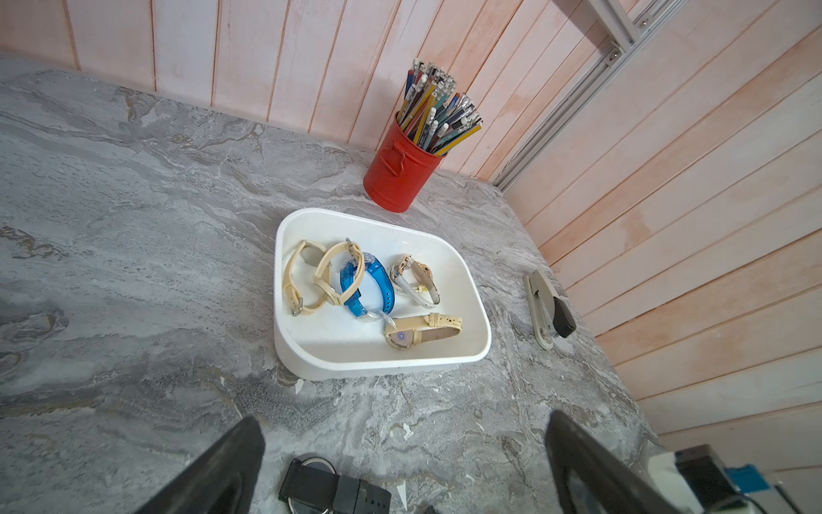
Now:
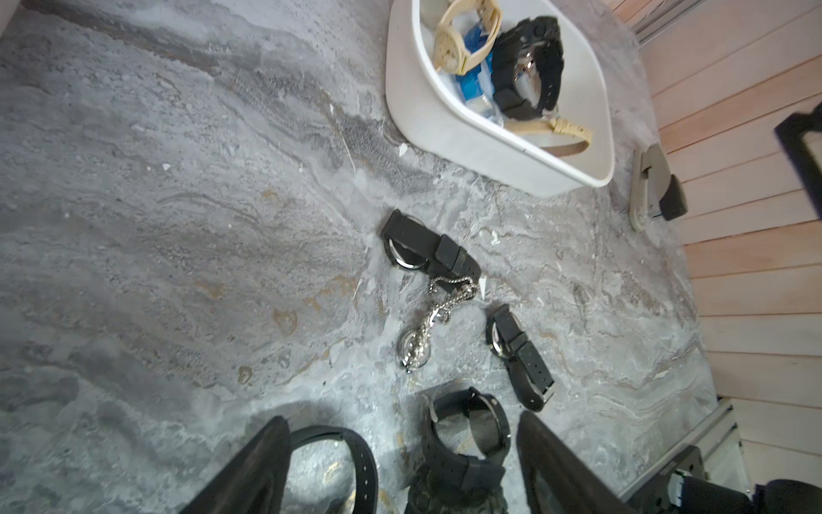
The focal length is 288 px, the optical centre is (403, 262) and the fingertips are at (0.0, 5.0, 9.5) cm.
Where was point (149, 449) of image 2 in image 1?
out of view
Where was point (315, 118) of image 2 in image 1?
[204, 398]
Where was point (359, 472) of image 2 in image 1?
out of view
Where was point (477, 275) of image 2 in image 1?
[386, 501]
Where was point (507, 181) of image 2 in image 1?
[406, 372]
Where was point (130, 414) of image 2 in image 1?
out of view
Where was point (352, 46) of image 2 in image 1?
[243, 312]
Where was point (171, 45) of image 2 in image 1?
[52, 396]
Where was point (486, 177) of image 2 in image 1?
[386, 375]
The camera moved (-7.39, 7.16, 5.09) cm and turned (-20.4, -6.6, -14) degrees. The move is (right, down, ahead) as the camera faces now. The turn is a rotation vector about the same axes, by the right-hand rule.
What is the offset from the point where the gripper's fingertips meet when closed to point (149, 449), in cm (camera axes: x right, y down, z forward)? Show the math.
Match in image 1: out of view, so can't triangulate
Depth by eye ~ 13.5 cm
Right of the camera ~ -12.0 cm
Down from the camera ~ 8.2 cm
Offset = (right, down, depth) - fingertips = (-12.0, 8.2, 13.5) - (0.0, 5.0, 9.5) = (-12.0, 3.2, 4.0) cm
Between the fingers? no
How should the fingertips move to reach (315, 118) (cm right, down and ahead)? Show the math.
Match in image 1: (204, 398)
Lens distortion: small, but non-square pixels can throw off triangulation
Depth by eye ~ 20.4 cm
Right of the camera ~ -6.3 cm
Down from the camera ~ -9.6 cm
Offset = (right, down, depth) - fingertips = (-6.3, -9.6, 20.4) - (0.0, 5.0, 9.5) = (-6.3, -14.6, 10.9) cm
Between the fingers? no
